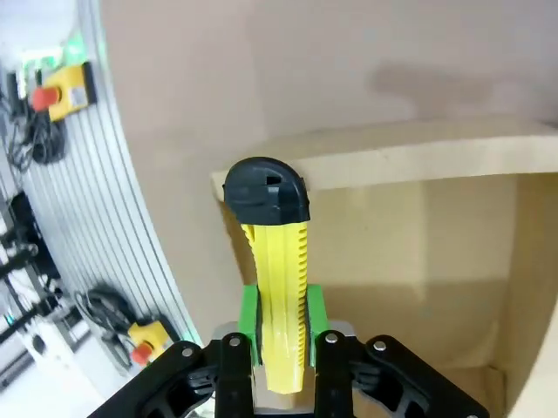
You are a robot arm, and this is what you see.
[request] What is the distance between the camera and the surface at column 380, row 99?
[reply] Along the camera's viewing axis, the surface at column 380, row 99 is 0.192 m out.
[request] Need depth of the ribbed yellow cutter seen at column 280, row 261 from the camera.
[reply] In this image, the depth of the ribbed yellow cutter seen at column 280, row 261 is roughly 0.128 m.
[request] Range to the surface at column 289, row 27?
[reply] In camera coordinates, the surface at column 289, row 27 has a depth of 0.191 m.
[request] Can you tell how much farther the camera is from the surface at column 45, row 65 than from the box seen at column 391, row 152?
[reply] The surface at column 45, row 65 is farther from the camera than the box seen at column 391, row 152 by 0.260 m.
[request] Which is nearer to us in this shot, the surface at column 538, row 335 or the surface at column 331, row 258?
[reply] Of the two, the surface at column 538, row 335 and the surface at column 331, row 258, the one nearest the camera is the surface at column 538, row 335.
